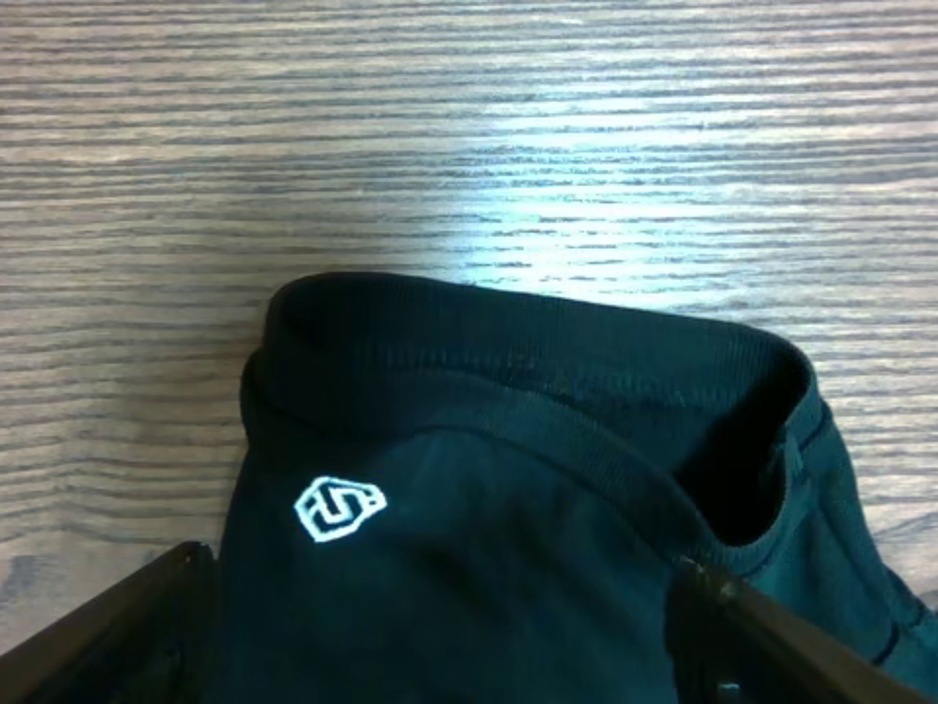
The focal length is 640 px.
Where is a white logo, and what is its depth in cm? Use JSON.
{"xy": [339, 501], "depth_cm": 14.3}
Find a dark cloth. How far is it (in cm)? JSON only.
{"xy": [587, 440], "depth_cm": 14.6}
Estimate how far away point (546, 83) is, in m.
0.148
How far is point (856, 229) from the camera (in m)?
0.154
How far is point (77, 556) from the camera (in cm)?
14.7
